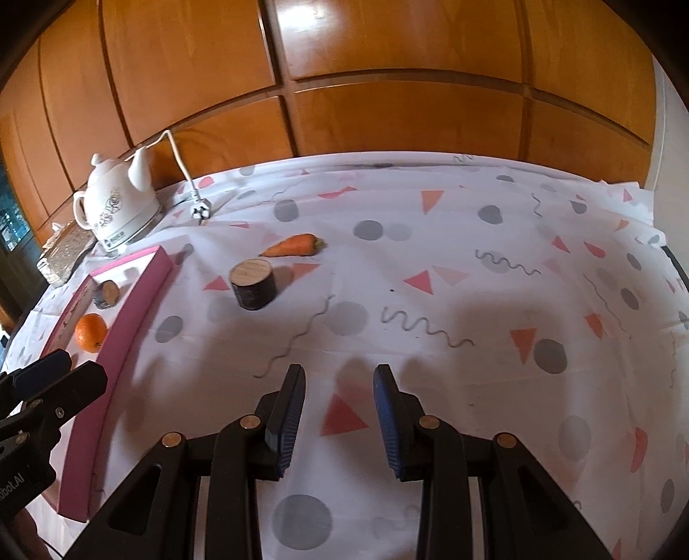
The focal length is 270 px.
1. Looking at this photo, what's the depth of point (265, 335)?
Approximately 18.9 centimetres.
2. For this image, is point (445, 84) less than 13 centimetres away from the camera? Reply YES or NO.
NO.
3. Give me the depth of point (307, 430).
Approximately 13.6 centimetres.
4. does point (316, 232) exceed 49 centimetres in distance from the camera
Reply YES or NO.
NO.
